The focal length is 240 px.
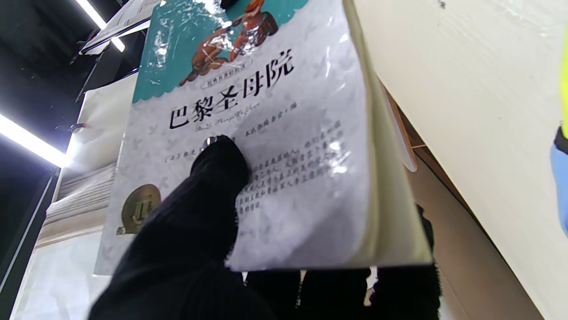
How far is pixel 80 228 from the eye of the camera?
0.544m

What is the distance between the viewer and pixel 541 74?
0.758 ft

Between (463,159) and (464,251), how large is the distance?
0.570 feet

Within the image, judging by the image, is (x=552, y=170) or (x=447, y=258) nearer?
(x=552, y=170)

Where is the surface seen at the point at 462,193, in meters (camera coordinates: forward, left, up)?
(0.430, -0.342, -0.051)

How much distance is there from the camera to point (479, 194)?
385 millimetres

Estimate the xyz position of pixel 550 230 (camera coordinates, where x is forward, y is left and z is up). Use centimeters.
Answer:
(27.8, -32.7, -7.6)

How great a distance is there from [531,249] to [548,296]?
60 mm

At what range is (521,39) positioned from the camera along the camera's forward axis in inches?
9.47

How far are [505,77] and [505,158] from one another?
0.345 feet

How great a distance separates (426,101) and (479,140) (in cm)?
13.6

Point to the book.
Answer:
(267, 146)

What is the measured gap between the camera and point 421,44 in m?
0.411

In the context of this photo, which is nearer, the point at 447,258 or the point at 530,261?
the point at 530,261

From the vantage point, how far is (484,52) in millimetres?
291

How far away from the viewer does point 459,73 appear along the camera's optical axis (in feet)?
1.124

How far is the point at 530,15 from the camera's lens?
22.4cm

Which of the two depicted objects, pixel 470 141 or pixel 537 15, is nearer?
pixel 537 15
